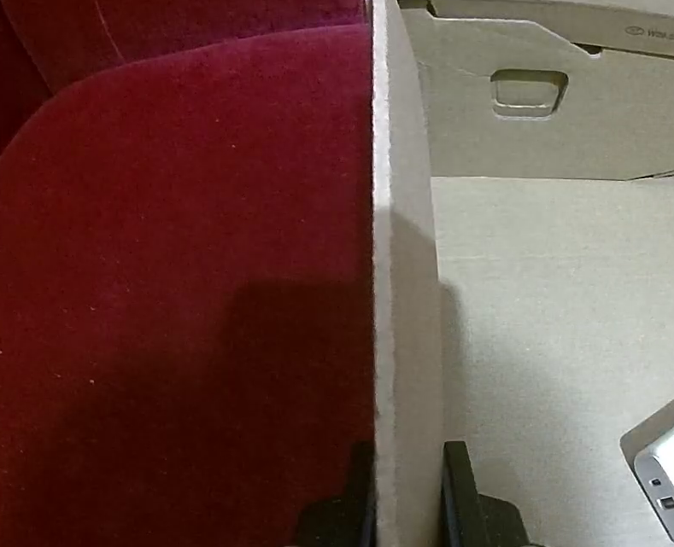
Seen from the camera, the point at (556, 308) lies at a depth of 19.3 cm.
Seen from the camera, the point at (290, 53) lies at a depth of 31.5 cm.
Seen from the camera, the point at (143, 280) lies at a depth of 22.9 cm.
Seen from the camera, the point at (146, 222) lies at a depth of 24.9 cm.
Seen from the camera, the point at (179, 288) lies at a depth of 22.4 cm.
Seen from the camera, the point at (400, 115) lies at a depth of 11.8 cm.
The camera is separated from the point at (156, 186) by 26.2 cm.
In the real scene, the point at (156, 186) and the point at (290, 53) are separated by 12.4 cm, point to point.
